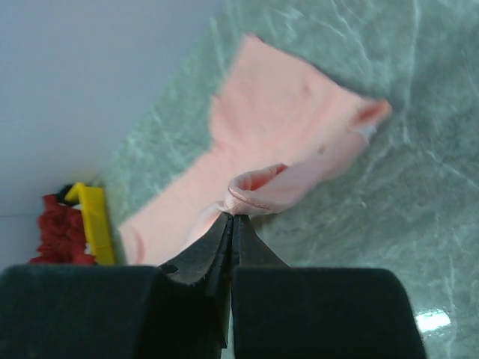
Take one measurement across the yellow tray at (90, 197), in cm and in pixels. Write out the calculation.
Physical size ≈ 21.2 cm
Edge pixels: (78, 183), (113, 254)
Size in pixels = √((113 − 78)² + (254 − 183)²) = 79 px
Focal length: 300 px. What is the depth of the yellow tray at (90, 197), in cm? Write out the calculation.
Depth = focal length × physical size ÷ size in pixels = 300 × 21.2 ÷ 79 = 80.5 cm
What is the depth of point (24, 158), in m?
0.683
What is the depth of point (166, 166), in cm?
62.6
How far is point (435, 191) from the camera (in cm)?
30.5
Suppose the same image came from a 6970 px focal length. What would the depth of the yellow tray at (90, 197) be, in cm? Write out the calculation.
Depth = focal length × physical size ÷ size in pixels = 6970 × 21.2 ÷ 79 = 1870.4 cm
